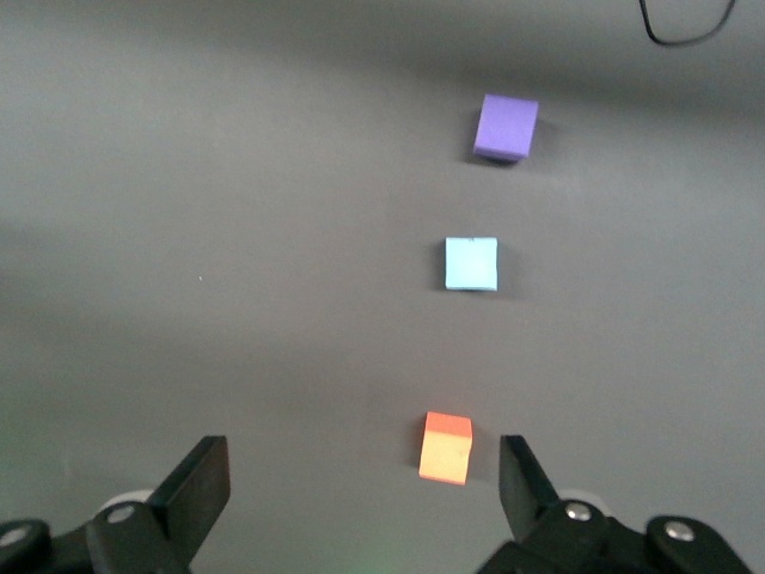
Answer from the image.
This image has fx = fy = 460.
Q: Planning a pinch grasp on the purple block seen at (x=508, y=118): how wide is it, in centimeters? Digits only.
A: 6.2
Q: Planning a pinch grasp on the orange block seen at (x=447, y=443): how wide is it, in centimeters? Digits only.
A: 5.8
Q: Compute the depth of the orange block seen at (x=447, y=443) in camera coordinates. [centimeters] Digits only.
A: 58.8
